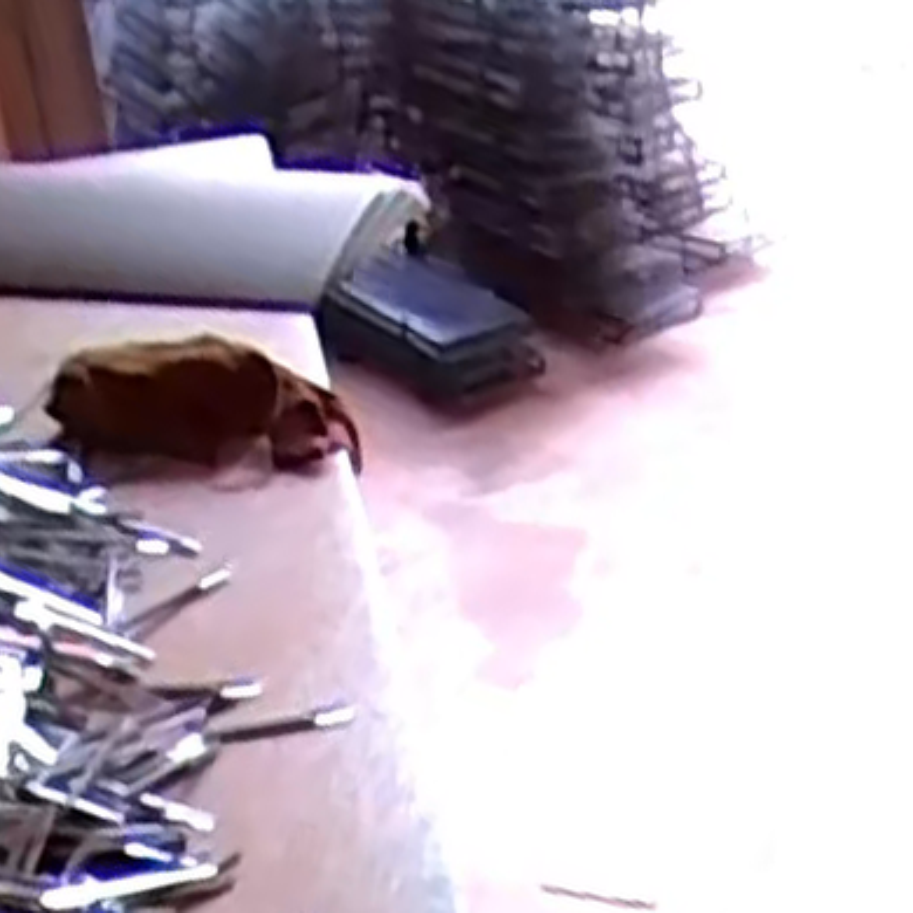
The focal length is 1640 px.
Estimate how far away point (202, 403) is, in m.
0.878
